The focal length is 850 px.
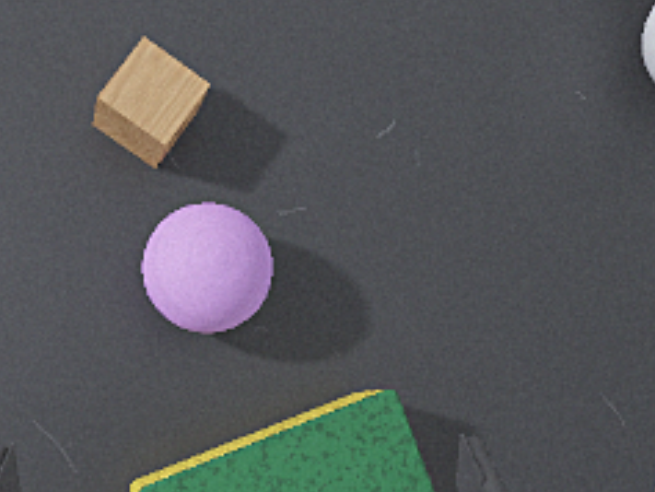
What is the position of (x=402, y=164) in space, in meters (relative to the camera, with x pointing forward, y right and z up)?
(0.335, 0.028, 0.031)

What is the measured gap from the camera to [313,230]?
31.8 cm

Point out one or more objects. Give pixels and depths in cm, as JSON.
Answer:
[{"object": "ball", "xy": [208, 266], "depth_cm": 25.9}, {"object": "cube", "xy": [150, 103], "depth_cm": 28.0}]

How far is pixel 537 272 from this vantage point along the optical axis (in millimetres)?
345

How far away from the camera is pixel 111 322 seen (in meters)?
0.288

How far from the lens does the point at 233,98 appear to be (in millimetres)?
319

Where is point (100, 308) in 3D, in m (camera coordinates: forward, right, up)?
(0.288, -0.078, -0.021)

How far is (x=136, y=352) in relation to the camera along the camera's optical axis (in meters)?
0.289

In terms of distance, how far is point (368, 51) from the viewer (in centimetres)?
34.1

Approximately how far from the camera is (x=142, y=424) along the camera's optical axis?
0.933ft

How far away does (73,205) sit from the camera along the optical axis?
0.956 feet
